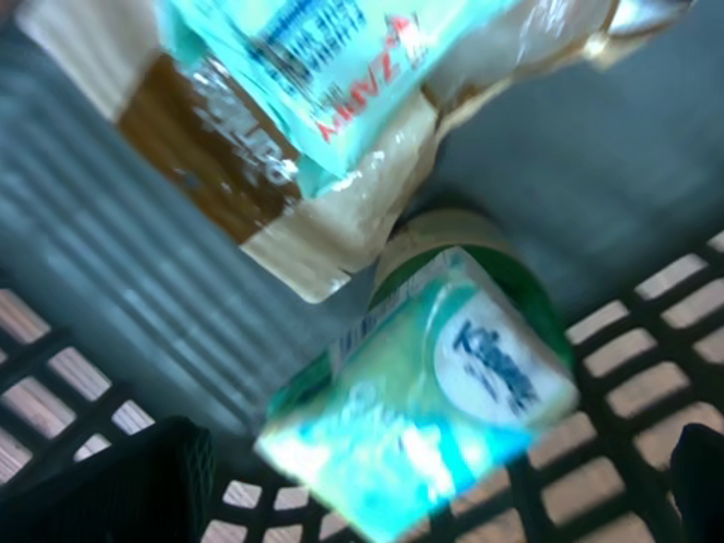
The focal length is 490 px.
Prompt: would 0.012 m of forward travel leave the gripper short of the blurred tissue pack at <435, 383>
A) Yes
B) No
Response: A

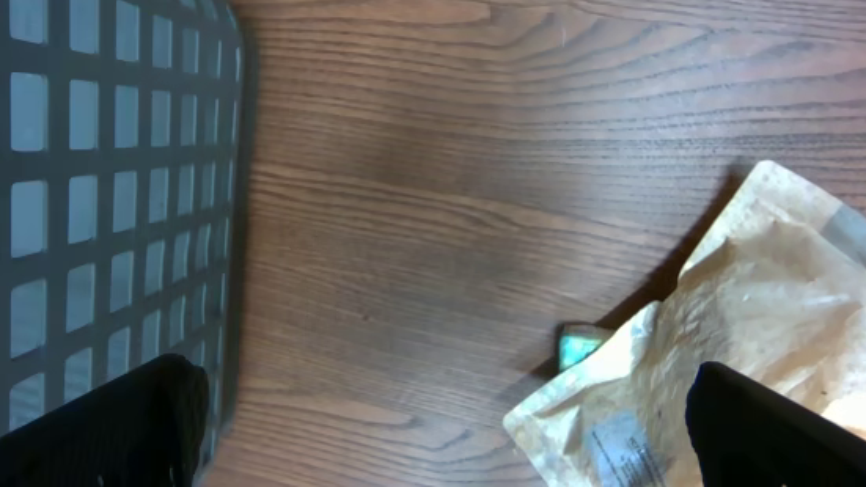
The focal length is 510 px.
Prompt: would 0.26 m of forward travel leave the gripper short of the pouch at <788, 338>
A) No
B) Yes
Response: A

